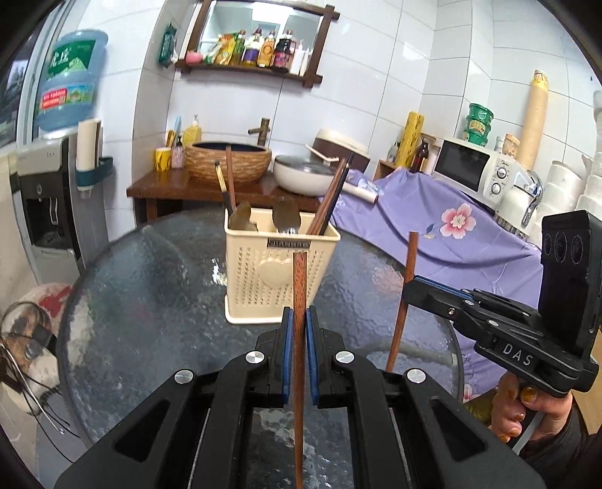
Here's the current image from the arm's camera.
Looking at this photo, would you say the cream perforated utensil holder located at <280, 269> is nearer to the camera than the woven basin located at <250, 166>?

Yes.

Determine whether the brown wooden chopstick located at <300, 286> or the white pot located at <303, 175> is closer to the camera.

brown wooden chopstick

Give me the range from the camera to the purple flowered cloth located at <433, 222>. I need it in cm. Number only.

85.7

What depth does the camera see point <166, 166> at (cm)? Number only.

93.2

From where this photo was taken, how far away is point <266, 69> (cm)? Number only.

85.2

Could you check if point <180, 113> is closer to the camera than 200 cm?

Yes.

